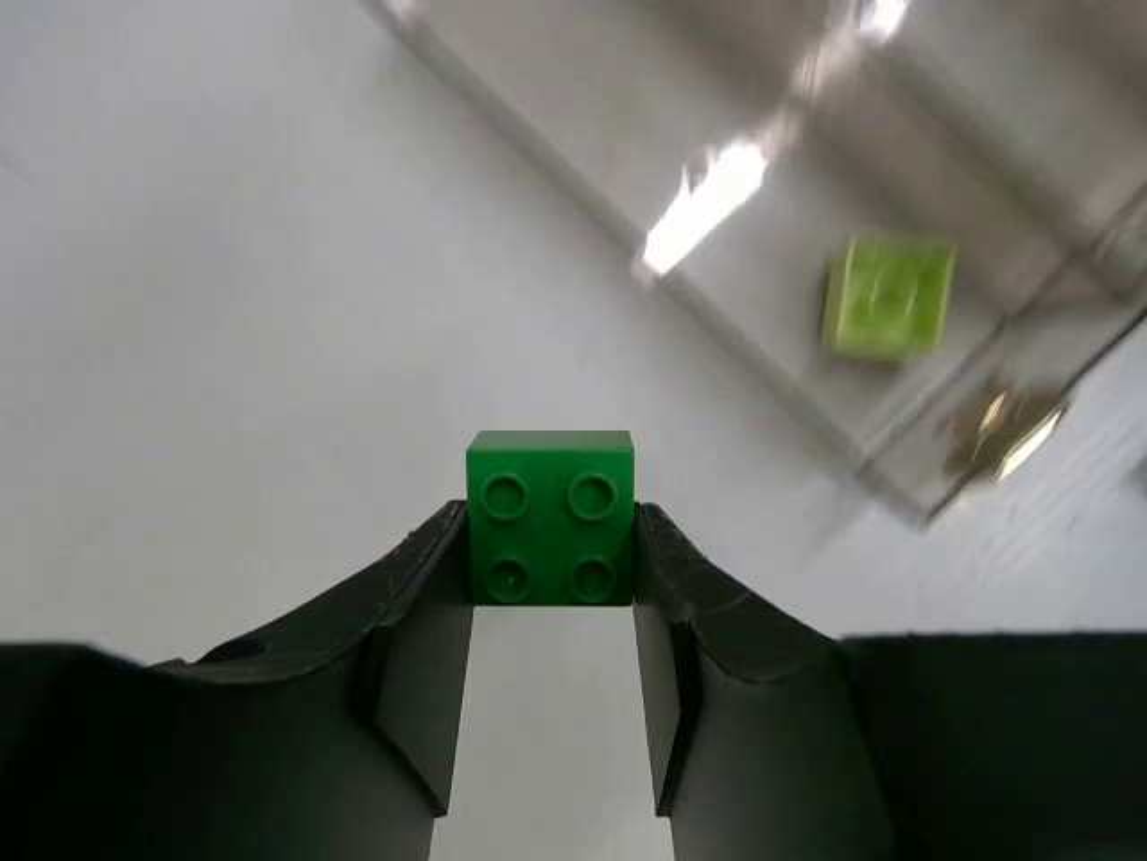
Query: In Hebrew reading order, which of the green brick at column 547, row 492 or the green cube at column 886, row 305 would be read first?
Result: the green cube
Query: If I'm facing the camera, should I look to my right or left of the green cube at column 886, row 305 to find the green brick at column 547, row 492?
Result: right
